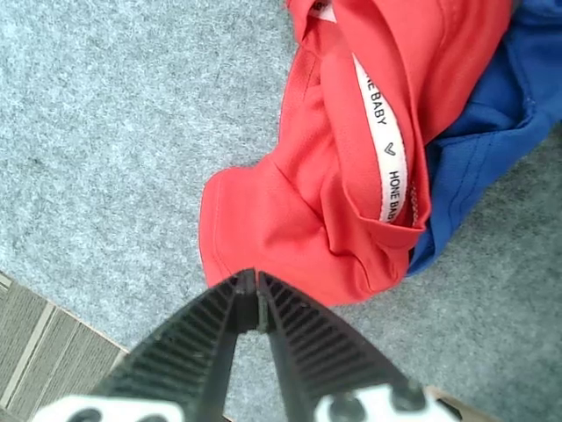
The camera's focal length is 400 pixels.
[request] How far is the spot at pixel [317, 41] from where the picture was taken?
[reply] The spot at pixel [317, 41] appears at a camera distance of 19.3 cm.
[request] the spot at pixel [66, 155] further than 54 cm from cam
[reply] No.
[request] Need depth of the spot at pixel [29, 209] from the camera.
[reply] The estimated depth of the spot at pixel [29, 209] from the camera is 25.1 cm.
